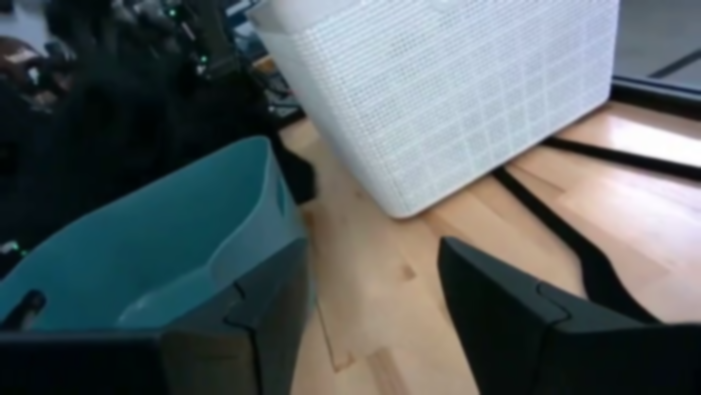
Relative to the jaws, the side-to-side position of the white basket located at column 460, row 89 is 8.2 cm to the right.
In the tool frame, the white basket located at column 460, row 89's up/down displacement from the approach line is 3.7 cm up.
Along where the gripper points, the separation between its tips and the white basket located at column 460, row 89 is 21.1 cm.
